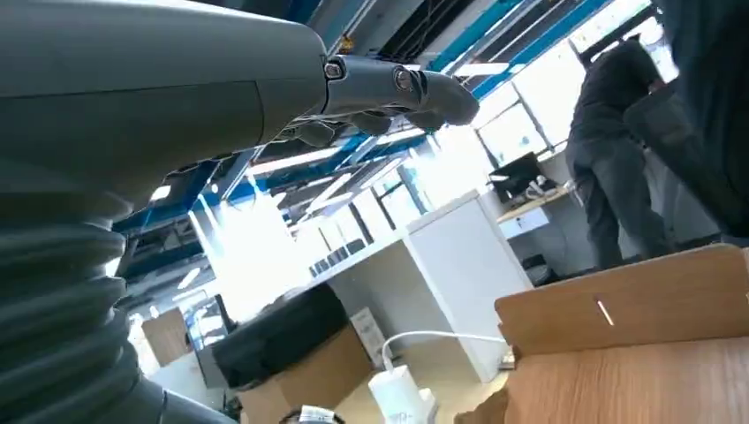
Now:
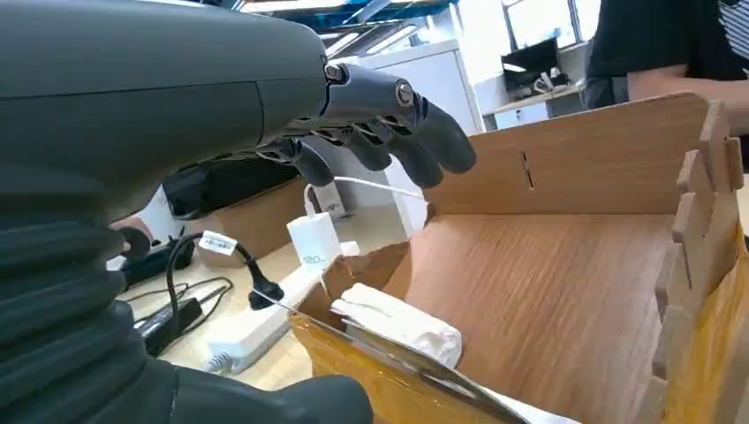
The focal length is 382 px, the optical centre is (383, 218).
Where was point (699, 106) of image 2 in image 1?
[736, 254]
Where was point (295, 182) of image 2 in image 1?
[343, 332]
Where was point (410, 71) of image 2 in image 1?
[447, 223]
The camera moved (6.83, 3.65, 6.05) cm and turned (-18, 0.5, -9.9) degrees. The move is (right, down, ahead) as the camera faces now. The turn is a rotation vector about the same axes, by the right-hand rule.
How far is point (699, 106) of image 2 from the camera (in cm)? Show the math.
Match in image 1: (736, 254)
Lens distortion: small
Corrected for the turn = (736, 254) rotated by (18, -0.5, 9.9) degrees = (727, 194)
Parallax in y = 194 − 106 = 88 px
Pixels from centre = 194 − 218 = -24 px
Depth = (focal length × move down − pixels from centre × move ahead) ÷ parallax = (382 × 3.65 − (-24) × 6.05) ÷ 88 = (1394.3 − (-145.2)) ÷ 88 = 1539.5 ÷ 88 = 17.5 cm
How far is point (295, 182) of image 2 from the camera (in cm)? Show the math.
Match in image 1: (343, 332)
Lens distortion: small
Corrected for the turn = (343, 332) rotated by (18, -0.5, 9.9) degrees = (333, 201)
Parallax in x = 333 − 295 = 38 px
Pixels from centre = 333 − 383 = -50 px
Depth = (focal length × move right − pixels from centre × move ahead) ÷ parallax = (382 × 6.83 − (-50) × 6.05) ÷ 38 = (2609.06 − (-302.5)) ÷ 38 = 2911.56 ÷ 38 = 76.6 cm
